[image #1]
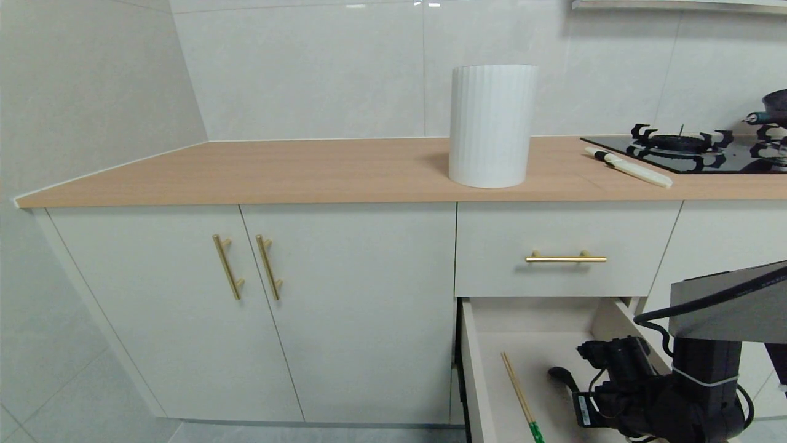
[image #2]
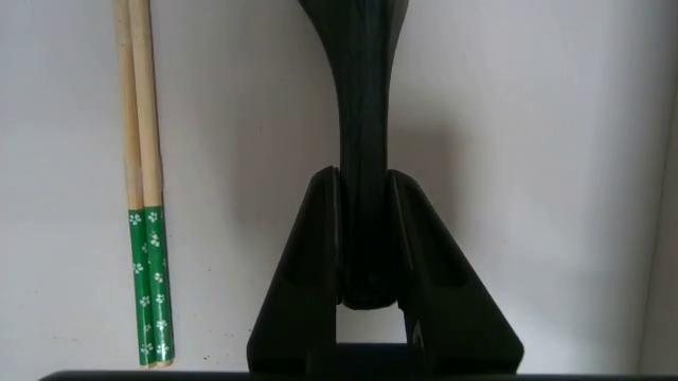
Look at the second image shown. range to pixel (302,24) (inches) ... 6.0
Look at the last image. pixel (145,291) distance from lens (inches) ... 6.4
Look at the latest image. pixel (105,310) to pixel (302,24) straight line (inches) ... 6.5
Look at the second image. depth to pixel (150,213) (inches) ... 6.3
